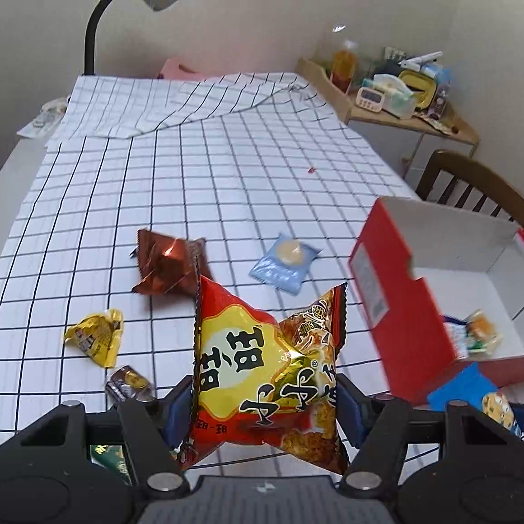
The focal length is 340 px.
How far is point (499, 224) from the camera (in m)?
0.407
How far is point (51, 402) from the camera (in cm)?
26.1
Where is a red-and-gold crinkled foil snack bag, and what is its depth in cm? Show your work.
Position in the image: (264, 376)
Edges: (194, 371), (335, 377)
Size in pixels = √((335 - 194)² + (377 - 371)²) = 141 px
Physical size ≈ 5.9 cm
Distance from the camera = focal length · physical size / size in pixels = 340 · 5.9 / 141 = 14.2 cm
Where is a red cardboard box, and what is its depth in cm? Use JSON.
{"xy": [425, 262], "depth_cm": 45.6}
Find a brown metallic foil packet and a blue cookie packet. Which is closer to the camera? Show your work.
Brown metallic foil packet: pixel (166, 259), depth ≈ 32.2 cm
Blue cookie packet: pixel (284, 266), depth ≈ 40.3 cm
Depths: 32.2 < 40.3
Closer to the camera: brown metallic foil packet
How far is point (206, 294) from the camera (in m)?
0.154
